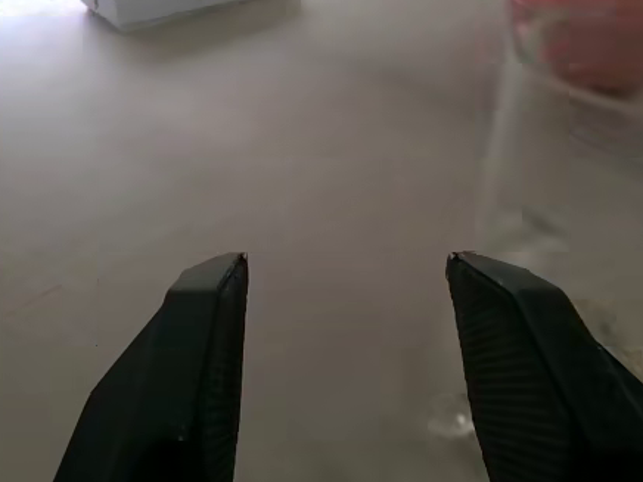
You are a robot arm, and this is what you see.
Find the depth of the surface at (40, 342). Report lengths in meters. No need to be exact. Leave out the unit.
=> 0.22
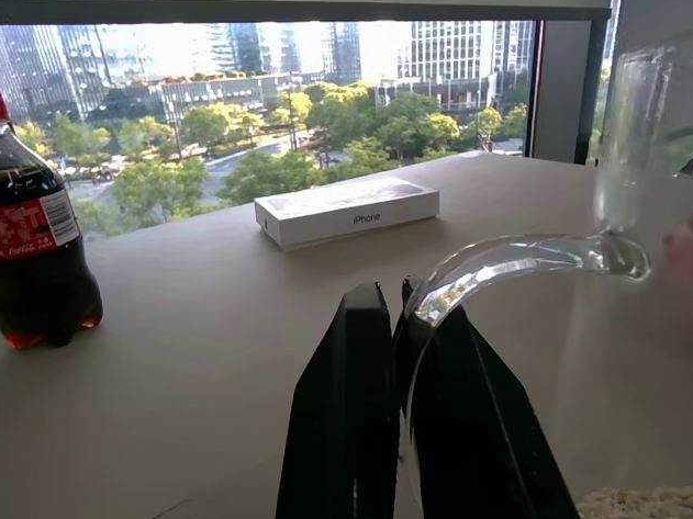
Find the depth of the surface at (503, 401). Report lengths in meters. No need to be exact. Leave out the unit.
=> 0.06
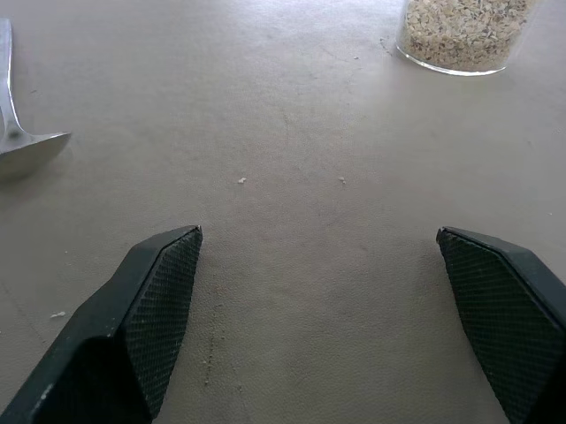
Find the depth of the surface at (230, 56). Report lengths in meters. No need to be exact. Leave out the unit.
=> 0.18
